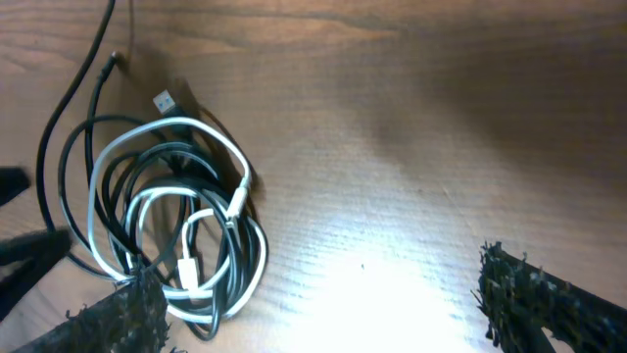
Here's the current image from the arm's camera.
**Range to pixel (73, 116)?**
It's about 29 cm away.

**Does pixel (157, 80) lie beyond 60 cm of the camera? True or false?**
False

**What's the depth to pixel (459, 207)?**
Roughly 16 cm.

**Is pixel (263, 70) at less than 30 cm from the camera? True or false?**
True

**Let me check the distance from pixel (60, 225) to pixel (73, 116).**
Somewhere around 11 cm.

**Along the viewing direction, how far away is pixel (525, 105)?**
It's 15 cm away.

